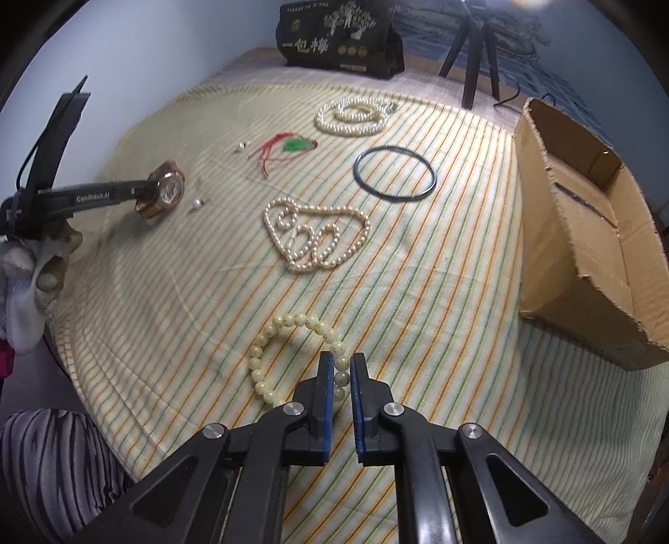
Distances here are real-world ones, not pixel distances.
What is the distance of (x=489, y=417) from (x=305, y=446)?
118mm

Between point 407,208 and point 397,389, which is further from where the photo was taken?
point 407,208

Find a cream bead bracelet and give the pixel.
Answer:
(267, 339)

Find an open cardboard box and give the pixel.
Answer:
(586, 234)

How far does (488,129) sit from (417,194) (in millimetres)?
171

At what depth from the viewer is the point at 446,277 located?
0.15 m

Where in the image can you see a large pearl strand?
(351, 114)

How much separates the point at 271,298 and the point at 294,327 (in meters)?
0.03

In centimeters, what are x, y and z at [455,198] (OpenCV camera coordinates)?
(9.4, -7.3, 18.0)

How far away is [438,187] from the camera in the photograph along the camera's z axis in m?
0.19

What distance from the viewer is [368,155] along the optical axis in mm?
206

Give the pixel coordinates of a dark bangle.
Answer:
(395, 175)

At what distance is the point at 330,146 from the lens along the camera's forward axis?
0.708ft

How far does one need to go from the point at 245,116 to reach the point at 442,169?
25.3 centimetres

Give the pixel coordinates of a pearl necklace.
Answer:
(317, 234)

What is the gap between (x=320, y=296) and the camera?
0.16 meters

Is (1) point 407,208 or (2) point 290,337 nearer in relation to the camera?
(2) point 290,337

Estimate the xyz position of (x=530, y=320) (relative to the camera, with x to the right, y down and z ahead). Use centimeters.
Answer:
(13.2, 2.0, 13.8)

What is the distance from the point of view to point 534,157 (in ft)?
0.44

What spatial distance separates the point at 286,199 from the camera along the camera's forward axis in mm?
188

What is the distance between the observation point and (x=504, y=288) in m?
0.15

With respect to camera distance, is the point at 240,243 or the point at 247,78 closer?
the point at 240,243
